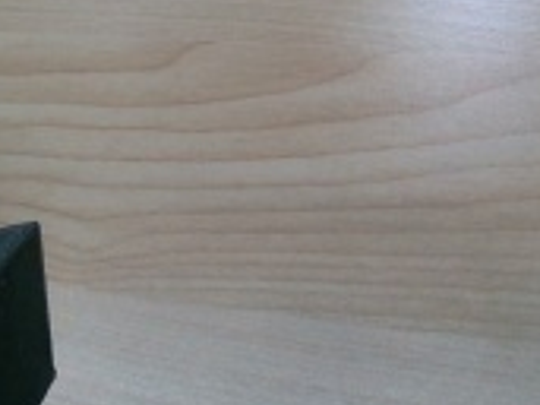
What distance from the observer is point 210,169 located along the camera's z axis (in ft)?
0.565

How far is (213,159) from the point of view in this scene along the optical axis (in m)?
0.174

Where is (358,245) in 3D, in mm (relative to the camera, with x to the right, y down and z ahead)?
(20, 10, 154)

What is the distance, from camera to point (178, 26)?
20.8 centimetres

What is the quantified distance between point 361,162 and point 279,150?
2.1 centimetres

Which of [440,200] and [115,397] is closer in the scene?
[115,397]

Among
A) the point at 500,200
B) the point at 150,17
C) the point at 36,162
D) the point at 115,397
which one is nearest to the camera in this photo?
the point at 115,397

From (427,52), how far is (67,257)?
110 mm

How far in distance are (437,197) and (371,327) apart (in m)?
0.037

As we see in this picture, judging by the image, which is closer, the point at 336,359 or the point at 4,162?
the point at 336,359

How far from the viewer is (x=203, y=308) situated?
14.8cm

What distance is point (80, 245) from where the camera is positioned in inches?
6.35

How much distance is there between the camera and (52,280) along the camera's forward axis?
156mm

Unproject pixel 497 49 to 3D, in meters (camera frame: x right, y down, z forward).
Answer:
(0.062, -0.042, 0.190)

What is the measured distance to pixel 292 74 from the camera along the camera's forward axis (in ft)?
0.626

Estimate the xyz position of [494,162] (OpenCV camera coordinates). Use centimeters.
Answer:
(5.3, -0.9, 16.5)

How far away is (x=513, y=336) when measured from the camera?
0.137 metres

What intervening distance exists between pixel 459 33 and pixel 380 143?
0.048m

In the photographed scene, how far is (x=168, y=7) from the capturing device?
0.215 m

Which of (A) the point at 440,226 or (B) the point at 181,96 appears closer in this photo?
(A) the point at 440,226

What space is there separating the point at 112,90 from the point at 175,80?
0.018 metres

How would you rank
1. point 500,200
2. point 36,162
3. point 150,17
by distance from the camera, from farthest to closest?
1. point 150,17
2. point 36,162
3. point 500,200

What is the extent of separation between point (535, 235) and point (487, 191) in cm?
1.5
